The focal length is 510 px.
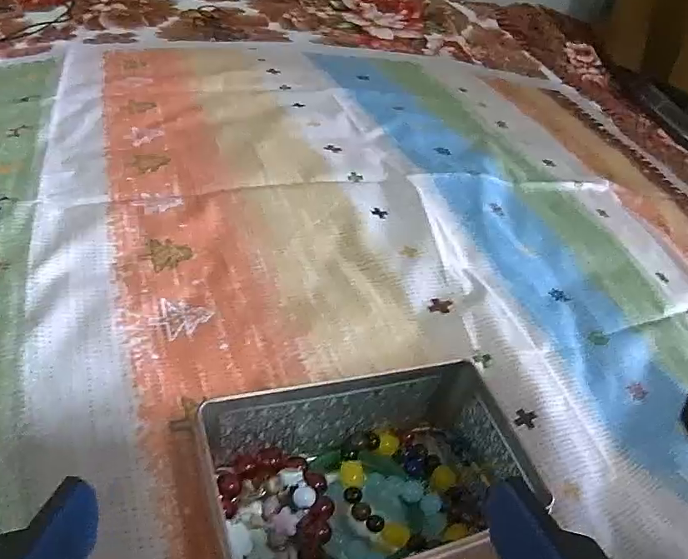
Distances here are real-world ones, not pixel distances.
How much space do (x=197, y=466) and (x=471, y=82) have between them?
0.837 meters

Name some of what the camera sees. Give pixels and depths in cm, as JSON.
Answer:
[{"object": "floral blanket", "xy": [351, 4], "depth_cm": 96.0}, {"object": "metal tin", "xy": [334, 408], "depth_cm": 23.9}]

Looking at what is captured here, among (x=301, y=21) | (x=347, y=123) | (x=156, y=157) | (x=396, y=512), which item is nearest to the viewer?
(x=396, y=512)

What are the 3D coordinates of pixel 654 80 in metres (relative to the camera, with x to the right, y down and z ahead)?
(0.798, -0.530, 1.068)

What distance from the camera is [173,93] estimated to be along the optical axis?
22.74 inches

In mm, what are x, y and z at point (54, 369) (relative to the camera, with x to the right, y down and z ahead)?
(-171, 50, 265)

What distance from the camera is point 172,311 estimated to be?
32.7 cm

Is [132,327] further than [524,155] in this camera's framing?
No

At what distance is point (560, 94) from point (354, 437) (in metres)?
1.016

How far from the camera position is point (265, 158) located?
1.624ft

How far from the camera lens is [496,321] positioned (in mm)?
385

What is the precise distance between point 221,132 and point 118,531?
1.386ft

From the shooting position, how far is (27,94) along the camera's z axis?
527mm

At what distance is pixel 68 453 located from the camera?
0.229m

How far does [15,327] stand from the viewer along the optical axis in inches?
11.01

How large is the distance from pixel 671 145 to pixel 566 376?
0.911m

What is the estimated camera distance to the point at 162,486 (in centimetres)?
23.3

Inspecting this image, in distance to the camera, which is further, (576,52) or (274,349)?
(576,52)
